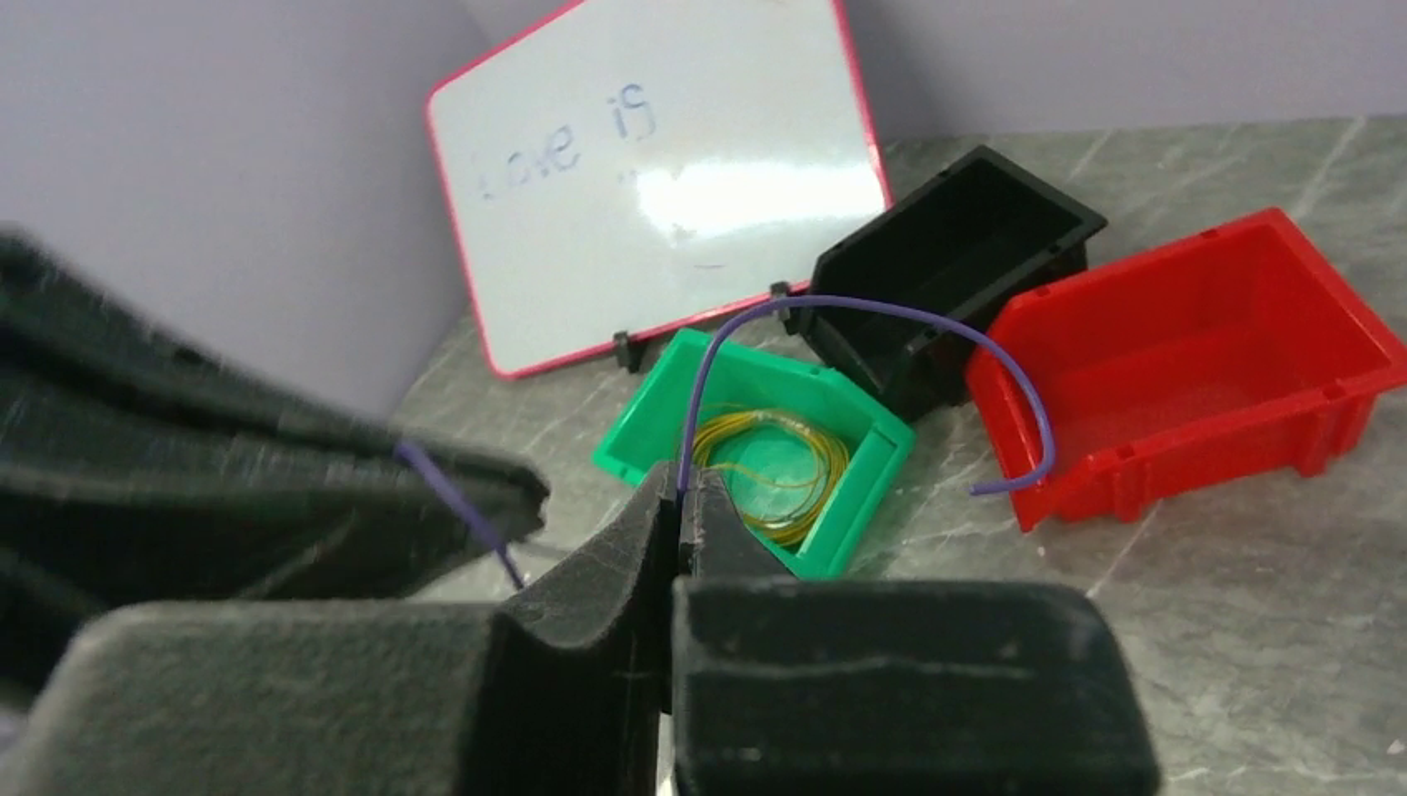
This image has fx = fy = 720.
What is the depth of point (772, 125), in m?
0.559
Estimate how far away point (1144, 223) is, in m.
0.506
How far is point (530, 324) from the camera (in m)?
0.689
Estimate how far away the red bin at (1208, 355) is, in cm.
39.0
